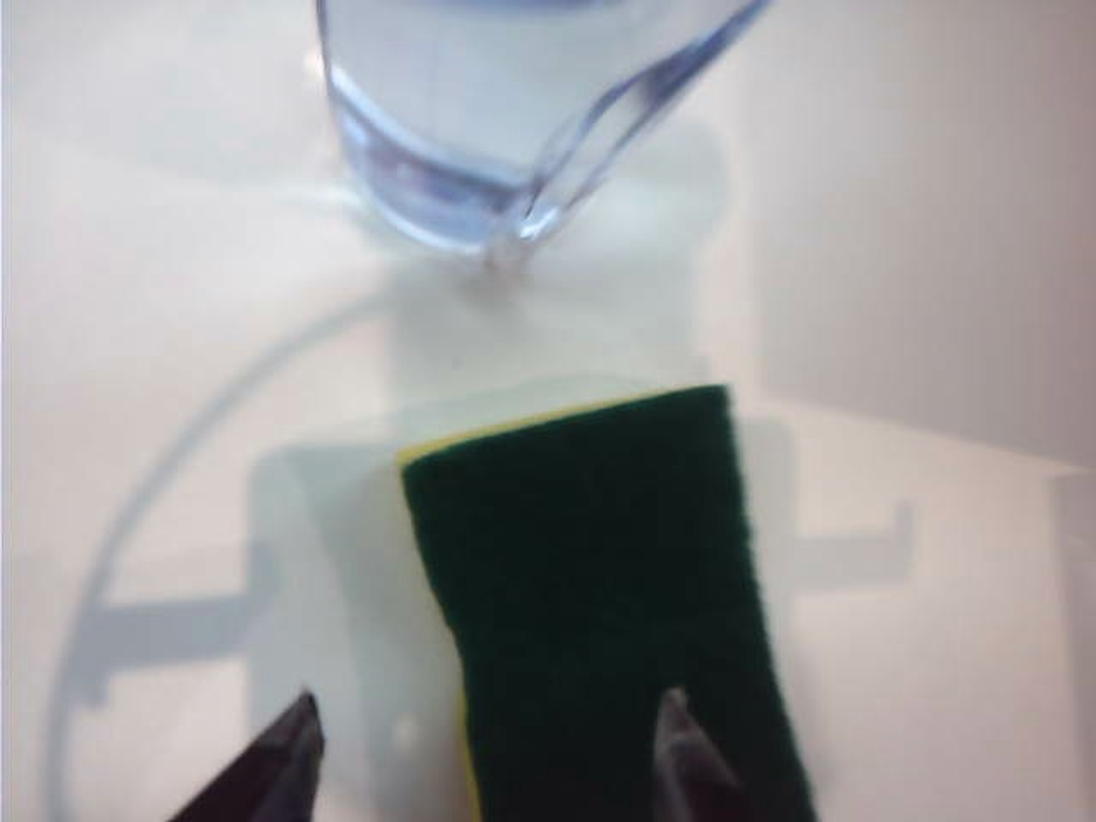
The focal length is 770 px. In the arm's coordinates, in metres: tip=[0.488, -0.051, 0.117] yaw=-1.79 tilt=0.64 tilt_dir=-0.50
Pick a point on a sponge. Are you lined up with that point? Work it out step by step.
Sponge: pixel (584, 538)
Where the gripper would land, going straight down: (450, 631)
Offset right in the image ~ 0.025 m
Offset up in the image ~ 0.020 m
Image right, in the arm's axes = (cos(yaw), sin(yaw)) = (cos(-1.79), sin(-1.79)) = (-0.217, -0.976)
Image up, in the arm's axes = (-sin(yaw), cos(yaw)) = (0.976, -0.217)
Move = offset right * image right + offset up * image up = 0.025 * (-0.217, -0.976) + 0.020 * (0.976, -0.217) = (0.014, -0.029) m
New position = tip + move = (0.488, -0.051) + (0.014, -0.029) = (0.502, -0.080) m
Length of the move = sqrt(0.014**2 + (-0.029)**2) = 0.032 m
Lined up (within 0.02 m)? 0.032 >= 0.02, so no
